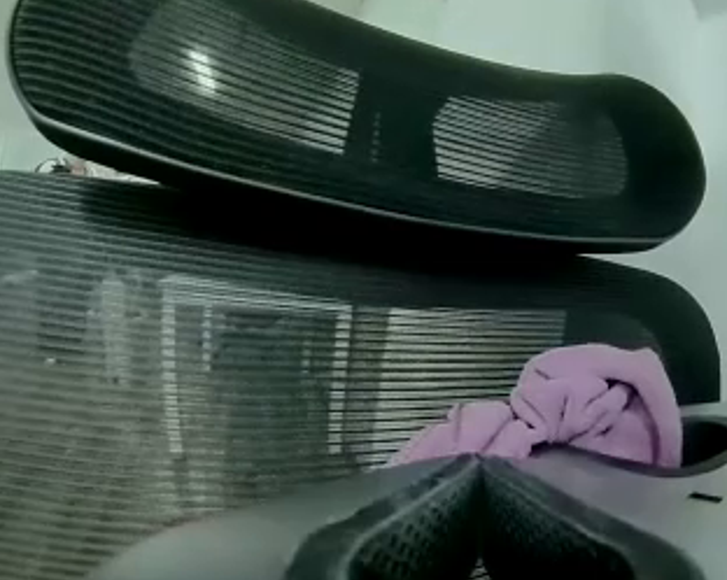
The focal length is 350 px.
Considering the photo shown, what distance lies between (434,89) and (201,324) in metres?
0.177

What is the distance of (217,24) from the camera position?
5.89 inches

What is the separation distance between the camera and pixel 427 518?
7.9 centimetres

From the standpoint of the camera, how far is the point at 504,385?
0.207 metres

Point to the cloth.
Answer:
(581, 404)

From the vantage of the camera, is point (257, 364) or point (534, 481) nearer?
point (534, 481)

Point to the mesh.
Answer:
(173, 373)

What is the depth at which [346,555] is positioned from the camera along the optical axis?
0.201 ft

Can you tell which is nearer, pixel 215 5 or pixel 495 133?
pixel 215 5

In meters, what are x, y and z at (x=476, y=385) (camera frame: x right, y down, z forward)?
(0.067, 0.060, 0.204)

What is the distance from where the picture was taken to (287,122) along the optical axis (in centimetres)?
16.2

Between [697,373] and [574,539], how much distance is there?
0.265m

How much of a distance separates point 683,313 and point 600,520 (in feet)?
0.853

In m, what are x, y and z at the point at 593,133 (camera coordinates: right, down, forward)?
(0.144, -0.105, 0.183)

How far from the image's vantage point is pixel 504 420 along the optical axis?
12.8 cm

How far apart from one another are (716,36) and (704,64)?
0.145 feet

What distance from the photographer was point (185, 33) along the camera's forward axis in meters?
0.143

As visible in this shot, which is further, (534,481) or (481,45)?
(481,45)

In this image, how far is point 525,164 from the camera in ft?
0.601
